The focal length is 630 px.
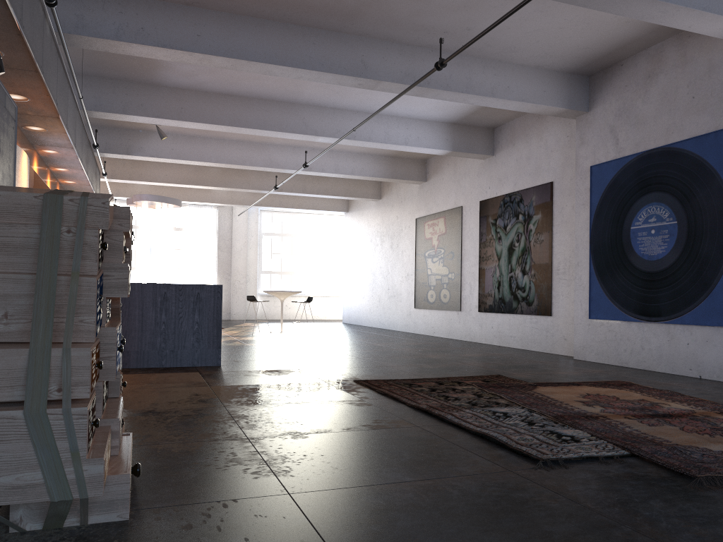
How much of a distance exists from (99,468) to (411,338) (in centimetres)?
1083

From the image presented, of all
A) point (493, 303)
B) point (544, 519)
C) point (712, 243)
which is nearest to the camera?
point (544, 519)

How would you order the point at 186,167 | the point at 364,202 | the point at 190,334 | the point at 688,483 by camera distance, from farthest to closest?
1. the point at 364,202
2. the point at 186,167
3. the point at 190,334
4. the point at 688,483

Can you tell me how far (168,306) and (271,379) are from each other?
1775 mm

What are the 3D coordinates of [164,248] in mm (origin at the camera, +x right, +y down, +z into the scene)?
(-7209, -1179, 20121)

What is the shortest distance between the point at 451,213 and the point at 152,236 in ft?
37.0

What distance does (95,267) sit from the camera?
2.39 meters

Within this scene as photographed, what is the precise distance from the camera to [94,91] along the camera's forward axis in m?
9.04

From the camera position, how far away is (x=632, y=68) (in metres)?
7.97

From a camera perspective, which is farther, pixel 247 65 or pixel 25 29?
pixel 247 65

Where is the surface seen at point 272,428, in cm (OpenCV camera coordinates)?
(-73, 91, 396)

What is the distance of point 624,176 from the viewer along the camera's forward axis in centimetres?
804

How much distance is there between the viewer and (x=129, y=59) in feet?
27.4

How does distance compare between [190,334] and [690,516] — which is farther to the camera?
[190,334]

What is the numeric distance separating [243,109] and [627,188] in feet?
19.2

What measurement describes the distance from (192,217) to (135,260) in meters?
2.22

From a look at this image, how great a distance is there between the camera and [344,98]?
9.87m

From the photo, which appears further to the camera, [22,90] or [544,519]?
[22,90]

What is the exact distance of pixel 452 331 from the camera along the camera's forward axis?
12848mm

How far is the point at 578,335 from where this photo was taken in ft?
29.0

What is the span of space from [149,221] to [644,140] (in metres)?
16.3

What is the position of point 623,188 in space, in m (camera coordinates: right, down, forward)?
(3.03, -1.24, 8.05)

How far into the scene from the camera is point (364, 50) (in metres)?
7.52
